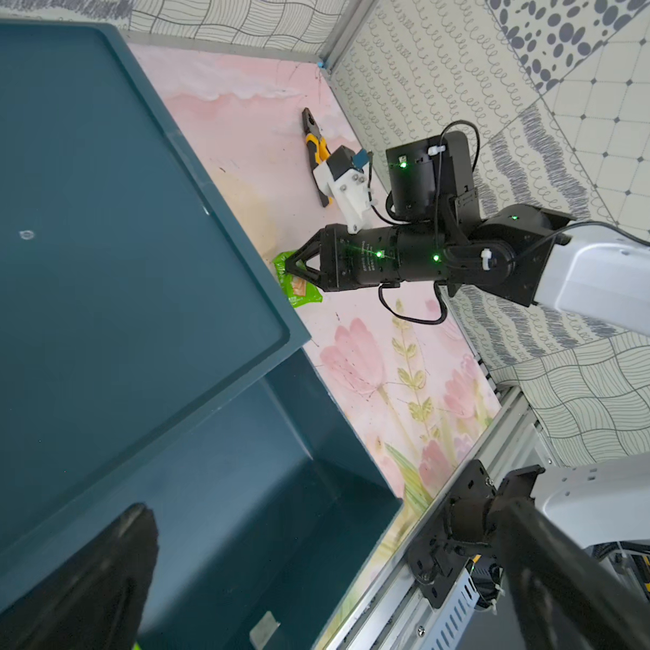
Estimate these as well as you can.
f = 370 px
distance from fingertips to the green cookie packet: 39.2 cm
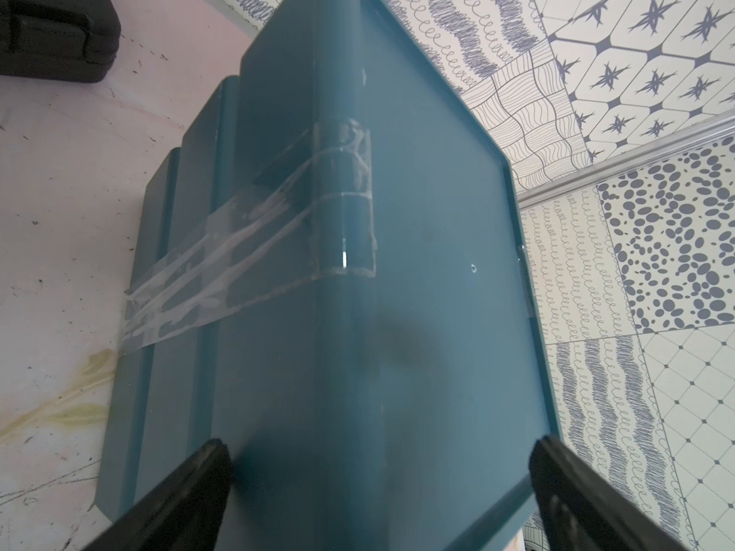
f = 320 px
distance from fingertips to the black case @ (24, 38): 28.7 cm
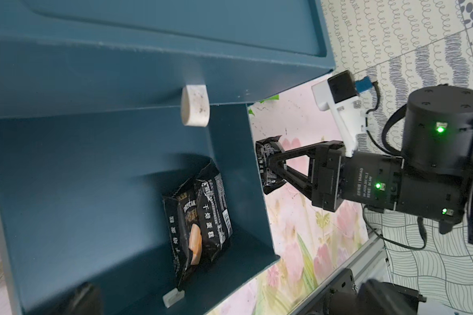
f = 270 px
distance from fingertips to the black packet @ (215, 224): 15.3 cm
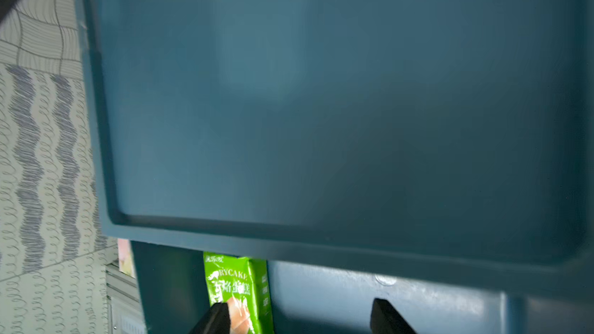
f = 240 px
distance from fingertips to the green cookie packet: 7.4 cm
